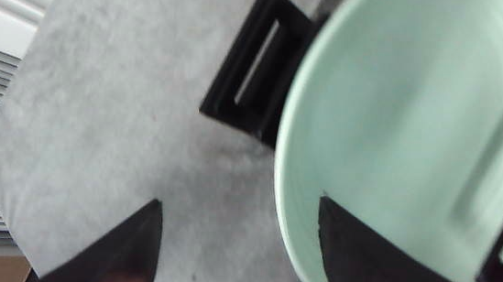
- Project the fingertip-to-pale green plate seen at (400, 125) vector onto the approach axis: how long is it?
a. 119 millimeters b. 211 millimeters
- a
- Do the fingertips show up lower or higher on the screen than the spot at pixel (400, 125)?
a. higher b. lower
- b
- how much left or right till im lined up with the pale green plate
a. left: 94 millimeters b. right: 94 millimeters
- b
